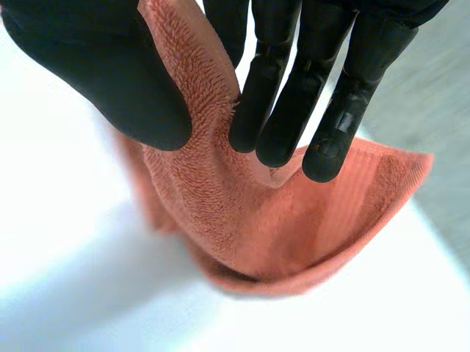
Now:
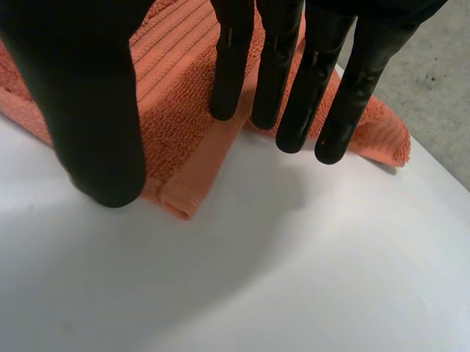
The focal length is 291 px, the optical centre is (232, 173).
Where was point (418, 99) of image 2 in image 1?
[404, 151]
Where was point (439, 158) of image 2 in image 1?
[413, 195]
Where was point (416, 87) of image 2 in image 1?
[403, 142]
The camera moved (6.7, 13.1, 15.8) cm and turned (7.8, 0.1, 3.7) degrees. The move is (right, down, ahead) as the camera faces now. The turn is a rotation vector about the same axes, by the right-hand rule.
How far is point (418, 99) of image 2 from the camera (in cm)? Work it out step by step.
Same point in image 1: (404, 151)
Lens distortion: small
Corrected for the turn = (404, 151) rotated by (-7.8, -0.1, -3.7) degrees = (402, 180)
Disparity in y = 180 - 99 = 81 px
Pixels from centre = 180 - 173 = 7 px
Depth = (focal length * move down - pixels from centre * move ahead) / disparity = (291 * 13.1 - 7 * 15.8) / 81 = (3812.1 - 110.6) / 81 = 3701.5 / 81 = 45.7 cm
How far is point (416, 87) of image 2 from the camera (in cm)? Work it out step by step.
Same point in image 1: (403, 142)
Lens distortion: small
Corrected for the turn = (403, 142) rotated by (-7.8, -0.1, -3.7) degrees = (400, 171)
Disparity in y = 171 - 87 = 84 px
Pixels from centre = 171 - 173 = -2 px
Depth = (focal length * move down - pixels from centre * move ahead) / disparity = (291 * 13.1 - (-2) * 15.8) / 84 = (3812.1 - (-31.6)) / 84 = 3843.7 / 84 = 45.8 cm
